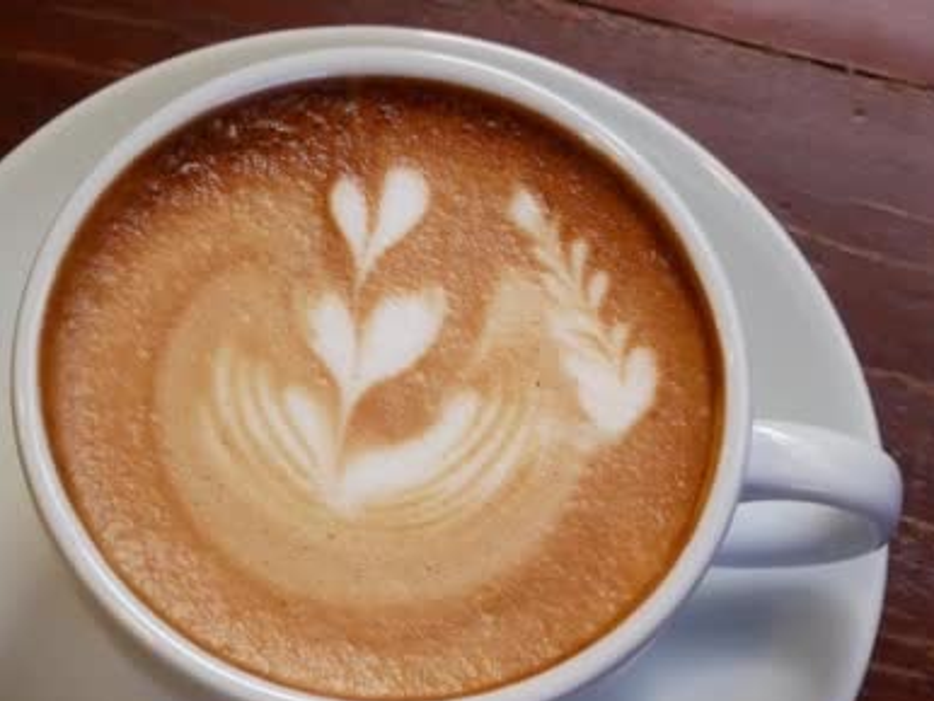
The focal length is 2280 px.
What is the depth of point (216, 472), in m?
0.310
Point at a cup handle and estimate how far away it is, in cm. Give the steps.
Pixel: (816, 484)
Opposite edges: (719, 547), (898, 472)
Span in the image = √((898 − 719)² + (547 − 472)²) = 194 px
Actual span ≈ 2.7 cm
Distance = focal length × actual span / span in the image = 2280 × 2.7 / 194 = 31.7 cm
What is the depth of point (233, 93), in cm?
33.4
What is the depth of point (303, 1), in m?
0.418
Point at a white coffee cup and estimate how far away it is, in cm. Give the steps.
Pixel: (731, 477)
Opposite edges: (20, 354), (898, 506)
Span in the image = √((898 − 20)² + (506 − 354)²) = 891 px
Actual span ≈ 12.1 cm
Distance = focal length × actual span / span in the image = 2280 × 12.1 / 891 = 31.0 cm
